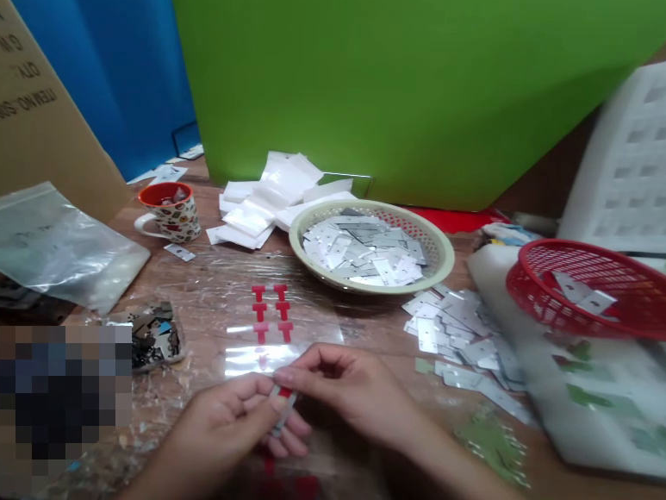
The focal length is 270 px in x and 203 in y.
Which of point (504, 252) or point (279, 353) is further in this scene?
point (504, 252)

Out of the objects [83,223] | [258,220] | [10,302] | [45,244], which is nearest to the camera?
[10,302]

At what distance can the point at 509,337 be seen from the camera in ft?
1.40

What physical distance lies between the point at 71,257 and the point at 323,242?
35.8 cm

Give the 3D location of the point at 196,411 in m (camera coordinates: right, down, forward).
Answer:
(-0.099, 0.158, 0.184)

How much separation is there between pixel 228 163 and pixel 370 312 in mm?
450

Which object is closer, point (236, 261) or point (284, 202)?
point (236, 261)

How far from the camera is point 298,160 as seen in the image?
520mm

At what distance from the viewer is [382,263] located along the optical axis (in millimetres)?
420

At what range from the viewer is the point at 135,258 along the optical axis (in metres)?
0.38

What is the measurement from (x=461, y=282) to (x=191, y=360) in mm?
442

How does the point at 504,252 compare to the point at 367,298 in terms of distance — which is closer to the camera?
the point at 367,298

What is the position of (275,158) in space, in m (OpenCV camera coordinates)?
(-0.110, -0.231, 0.506)

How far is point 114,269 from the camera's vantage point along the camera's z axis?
0.35m

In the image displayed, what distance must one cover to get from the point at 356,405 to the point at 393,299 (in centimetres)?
25.3

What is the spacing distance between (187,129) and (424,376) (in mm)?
826

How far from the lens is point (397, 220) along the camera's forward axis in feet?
1.64

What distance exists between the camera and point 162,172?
592 millimetres

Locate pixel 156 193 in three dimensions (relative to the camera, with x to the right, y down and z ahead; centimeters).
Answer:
(-27.7, -11.9, 38.3)

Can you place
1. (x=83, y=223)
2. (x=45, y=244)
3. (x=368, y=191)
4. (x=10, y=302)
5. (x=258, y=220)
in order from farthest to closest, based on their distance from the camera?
1. (x=368, y=191)
2. (x=258, y=220)
3. (x=83, y=223)
4. (x=45, y=244)
5. (x=10, y=302)

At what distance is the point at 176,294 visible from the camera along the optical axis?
14.54 inches

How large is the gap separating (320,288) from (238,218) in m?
0.22

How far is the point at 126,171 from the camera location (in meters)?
0.53
